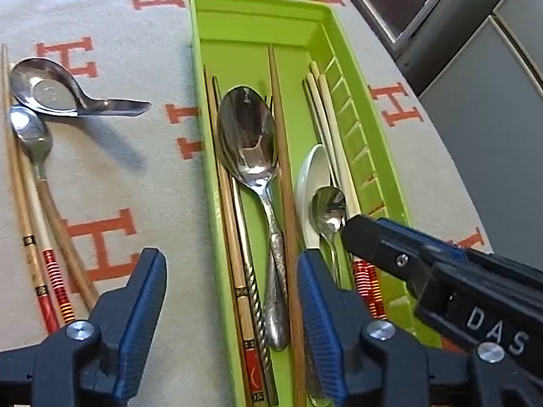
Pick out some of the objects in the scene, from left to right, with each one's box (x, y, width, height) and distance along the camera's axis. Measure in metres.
1. wooden chopstick: [1, 45, 58, 288]; 0.197 m
2. metal spoon: [8, 105, 90, 205]; 0.221 m
3. metal spoon: [10, 58, 142, 64]; 0.245 m
4. metal spoon: [217, 87, 73, 261]; 0.234 m

